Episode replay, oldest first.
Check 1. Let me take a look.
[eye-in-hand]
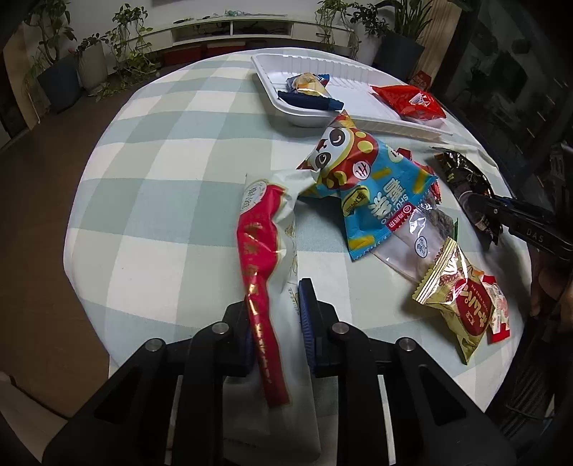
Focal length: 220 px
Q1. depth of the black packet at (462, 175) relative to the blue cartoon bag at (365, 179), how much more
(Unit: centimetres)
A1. 5.7cm

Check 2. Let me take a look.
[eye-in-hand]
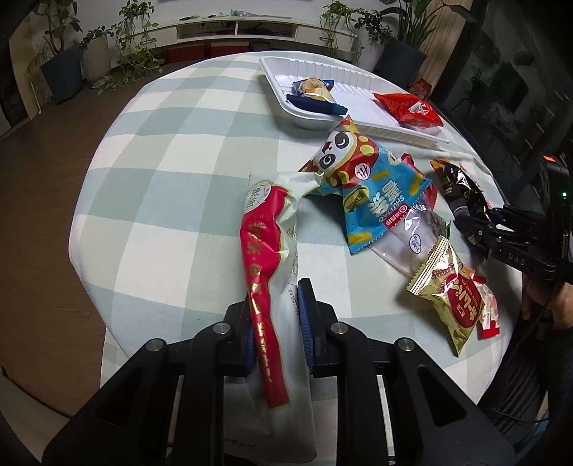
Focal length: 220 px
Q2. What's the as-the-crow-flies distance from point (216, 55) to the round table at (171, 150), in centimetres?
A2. 198.5cm

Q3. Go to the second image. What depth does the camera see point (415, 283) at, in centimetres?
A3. 12.4cm

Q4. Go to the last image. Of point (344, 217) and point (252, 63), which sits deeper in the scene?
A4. point (252, 63)

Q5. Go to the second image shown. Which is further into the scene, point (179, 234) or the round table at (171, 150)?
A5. the round table at (171, 150)

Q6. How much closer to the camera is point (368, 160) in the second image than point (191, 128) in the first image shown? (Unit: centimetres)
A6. 5.0cm

